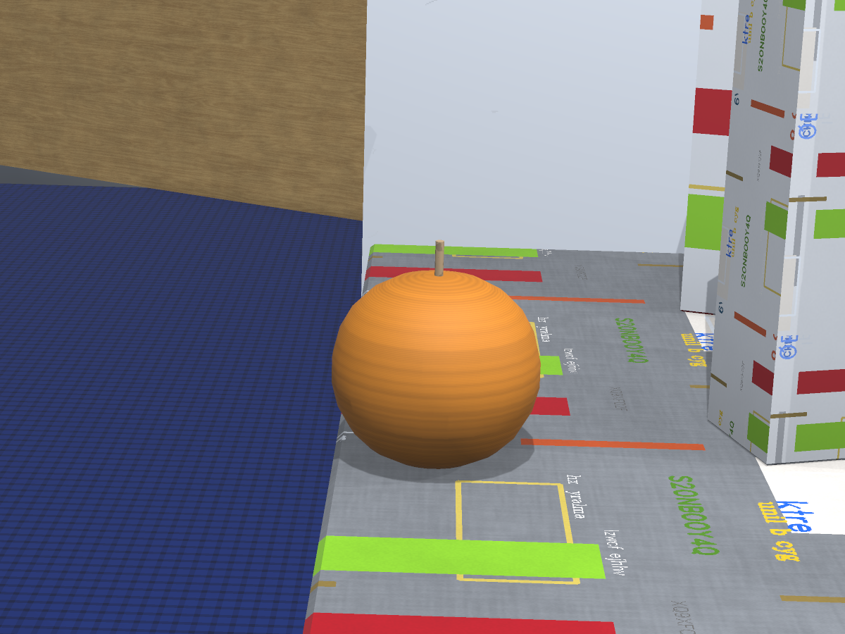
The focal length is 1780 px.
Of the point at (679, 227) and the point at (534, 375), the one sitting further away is the point at (679, 227).
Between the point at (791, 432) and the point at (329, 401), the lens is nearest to the point at (791, 432).
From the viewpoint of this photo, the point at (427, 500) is 50 cm away.
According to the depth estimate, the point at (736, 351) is 54 cm from the camera.
